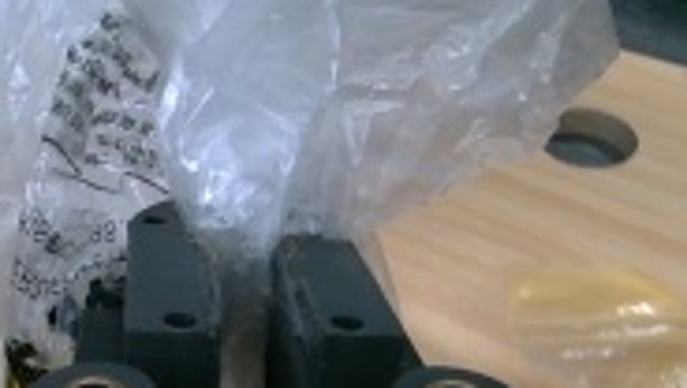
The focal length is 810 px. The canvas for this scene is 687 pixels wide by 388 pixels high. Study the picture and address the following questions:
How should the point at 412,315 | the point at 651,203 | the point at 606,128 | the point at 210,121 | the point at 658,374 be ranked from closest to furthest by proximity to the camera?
the point at 210,121 → the point at 658,374 → the point at 412,315 → the point at 651,203 → the point at 606,128

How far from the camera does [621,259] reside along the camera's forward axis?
0.406 m

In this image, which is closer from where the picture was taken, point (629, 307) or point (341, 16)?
point (341, 16)

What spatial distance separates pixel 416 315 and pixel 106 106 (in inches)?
11.34

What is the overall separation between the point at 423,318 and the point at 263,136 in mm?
286

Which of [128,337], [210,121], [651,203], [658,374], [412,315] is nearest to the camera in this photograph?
[128,337]

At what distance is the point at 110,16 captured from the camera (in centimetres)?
10.9

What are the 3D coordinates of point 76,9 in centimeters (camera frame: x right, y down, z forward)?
(-3.7, -2.6, 11.0)

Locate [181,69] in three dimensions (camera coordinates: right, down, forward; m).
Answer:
(-0.021, -0.016, 0.106)

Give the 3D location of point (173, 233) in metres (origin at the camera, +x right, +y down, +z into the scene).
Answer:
(-0.020, 0.005, 0.096)

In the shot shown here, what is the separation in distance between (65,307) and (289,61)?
4.3 centimetres

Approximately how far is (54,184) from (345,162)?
3.8 centimetres

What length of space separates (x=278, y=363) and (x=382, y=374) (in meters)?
0.016

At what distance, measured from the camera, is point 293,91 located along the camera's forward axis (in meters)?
0.104

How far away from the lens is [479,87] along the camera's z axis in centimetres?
11.7

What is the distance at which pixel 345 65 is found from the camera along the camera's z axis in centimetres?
10.7

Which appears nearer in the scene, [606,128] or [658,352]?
[658,352]

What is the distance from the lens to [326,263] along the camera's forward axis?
93 mm

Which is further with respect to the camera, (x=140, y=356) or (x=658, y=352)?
(x=658, y=352)

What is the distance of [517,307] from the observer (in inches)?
13.31

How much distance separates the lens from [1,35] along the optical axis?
112 mm

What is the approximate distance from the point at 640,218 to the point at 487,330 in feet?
0.344

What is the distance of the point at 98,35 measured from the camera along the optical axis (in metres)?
0.108
